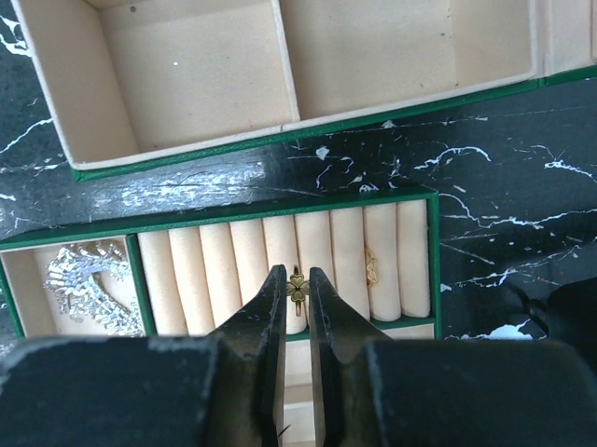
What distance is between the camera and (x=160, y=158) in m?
0.129

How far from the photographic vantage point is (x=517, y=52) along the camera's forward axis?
0.420 ft

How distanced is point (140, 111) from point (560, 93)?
8.31 inches

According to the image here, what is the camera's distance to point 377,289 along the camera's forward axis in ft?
0.608

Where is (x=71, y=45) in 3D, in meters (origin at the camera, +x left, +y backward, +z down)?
(0.088, -0.138, -0.070)

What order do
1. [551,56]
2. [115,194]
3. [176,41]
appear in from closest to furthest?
[551,56], [176,41], [115,194]

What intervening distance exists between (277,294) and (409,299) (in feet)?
0.326

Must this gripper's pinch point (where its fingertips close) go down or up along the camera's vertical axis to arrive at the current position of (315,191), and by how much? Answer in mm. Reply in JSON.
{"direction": "up", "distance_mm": 38}

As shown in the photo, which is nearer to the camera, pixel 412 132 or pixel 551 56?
pixel 551 56

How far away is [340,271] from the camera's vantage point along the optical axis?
0.182 meters

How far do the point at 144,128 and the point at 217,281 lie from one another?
0.083m

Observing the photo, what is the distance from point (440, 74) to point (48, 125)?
19.6cm

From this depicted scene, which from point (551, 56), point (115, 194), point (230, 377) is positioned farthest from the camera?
point (115, 194)

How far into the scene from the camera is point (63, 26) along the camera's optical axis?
0.446 feet

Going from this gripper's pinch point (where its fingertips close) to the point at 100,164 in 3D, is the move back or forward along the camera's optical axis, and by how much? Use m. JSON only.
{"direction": "back", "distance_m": 0.024}

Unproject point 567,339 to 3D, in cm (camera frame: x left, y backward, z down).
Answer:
(-13.0, -17.7, 5.5)

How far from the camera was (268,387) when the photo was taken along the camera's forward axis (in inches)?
2.53

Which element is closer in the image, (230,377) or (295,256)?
(230,377)

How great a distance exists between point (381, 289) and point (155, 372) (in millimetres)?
163

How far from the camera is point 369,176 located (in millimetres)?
192

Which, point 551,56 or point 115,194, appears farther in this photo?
point 115,194

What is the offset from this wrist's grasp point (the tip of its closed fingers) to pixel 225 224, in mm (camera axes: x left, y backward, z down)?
(35, -28, -21)

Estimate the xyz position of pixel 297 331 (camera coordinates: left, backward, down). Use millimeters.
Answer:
(3, -189, 54)

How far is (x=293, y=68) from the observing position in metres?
0.173

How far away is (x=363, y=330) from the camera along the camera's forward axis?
0.083 meters

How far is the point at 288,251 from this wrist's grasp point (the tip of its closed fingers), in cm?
3.1
